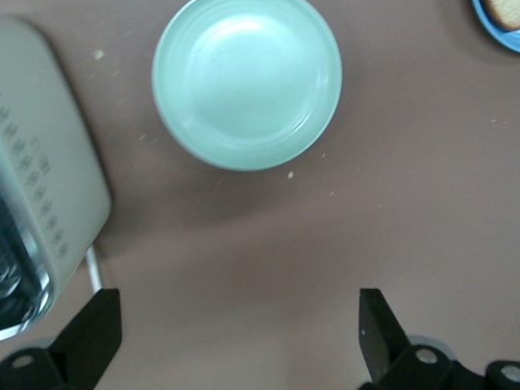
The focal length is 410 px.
How far does the arm still need to advance before the fingertips are even with the mint-green plate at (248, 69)?
[A] 0.46 metres
[B] 0.29 metres
B
End effector frame, image vertical: up or down toward the mint-green plate?
[A] up
[B] down
A
